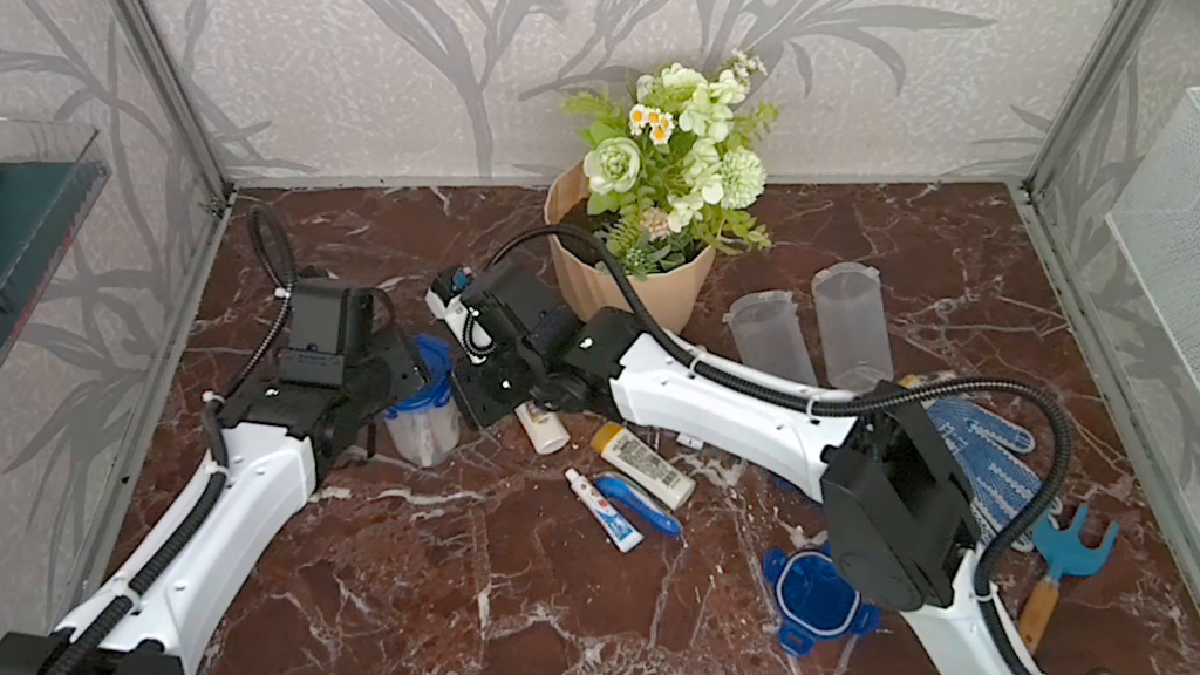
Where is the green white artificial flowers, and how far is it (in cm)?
(670, 176), 86.0 cm
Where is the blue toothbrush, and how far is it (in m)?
(613, 488), 0.927 m
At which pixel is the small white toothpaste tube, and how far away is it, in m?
(625, 537), 0.899 m
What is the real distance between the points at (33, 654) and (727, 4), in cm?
92.8
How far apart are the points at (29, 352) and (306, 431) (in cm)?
48.9
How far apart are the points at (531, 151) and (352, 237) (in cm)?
27.7
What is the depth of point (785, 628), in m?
0.844
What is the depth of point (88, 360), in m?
0.981
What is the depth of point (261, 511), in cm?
53.8
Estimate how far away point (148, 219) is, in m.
1.105
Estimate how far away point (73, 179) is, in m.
0.738
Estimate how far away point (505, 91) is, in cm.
116.2
